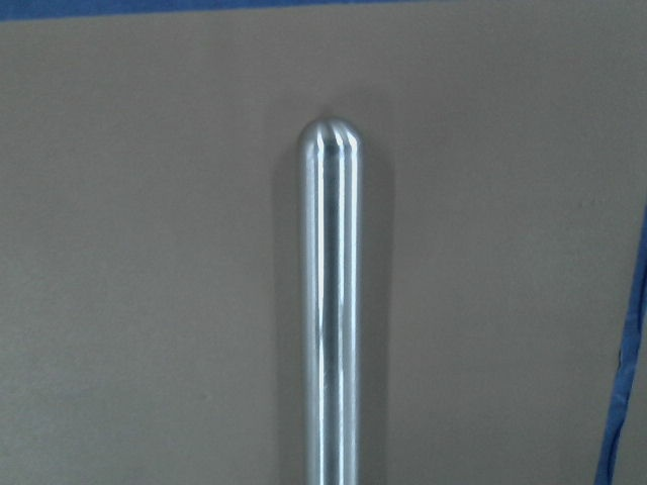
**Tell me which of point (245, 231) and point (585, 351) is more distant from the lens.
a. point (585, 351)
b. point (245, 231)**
a.

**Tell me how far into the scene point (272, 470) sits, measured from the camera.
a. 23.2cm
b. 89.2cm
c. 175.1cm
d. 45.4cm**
a.

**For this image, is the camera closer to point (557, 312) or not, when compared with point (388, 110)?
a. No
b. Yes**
a.

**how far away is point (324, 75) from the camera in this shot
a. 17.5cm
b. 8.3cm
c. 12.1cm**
a.

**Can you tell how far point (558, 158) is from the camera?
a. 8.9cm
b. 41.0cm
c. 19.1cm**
c.

